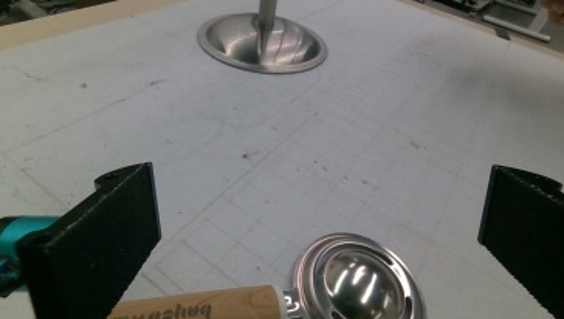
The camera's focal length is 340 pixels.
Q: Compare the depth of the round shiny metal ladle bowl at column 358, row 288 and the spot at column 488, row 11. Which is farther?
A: the spot at column 488, row 11
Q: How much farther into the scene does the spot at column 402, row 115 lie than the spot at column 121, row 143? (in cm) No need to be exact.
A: 8 centimeters
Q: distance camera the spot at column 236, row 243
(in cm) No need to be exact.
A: 19 centimeters
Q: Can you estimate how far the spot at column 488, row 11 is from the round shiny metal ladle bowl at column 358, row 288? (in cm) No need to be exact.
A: 356 centimeters
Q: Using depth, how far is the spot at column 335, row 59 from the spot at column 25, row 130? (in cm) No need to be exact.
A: 30 centimeters
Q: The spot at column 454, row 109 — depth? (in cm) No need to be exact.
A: 34 centimeters
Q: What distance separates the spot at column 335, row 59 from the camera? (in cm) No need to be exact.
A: 38 centimeters
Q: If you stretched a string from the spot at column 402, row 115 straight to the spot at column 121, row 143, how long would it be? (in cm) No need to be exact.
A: 24 centimeters
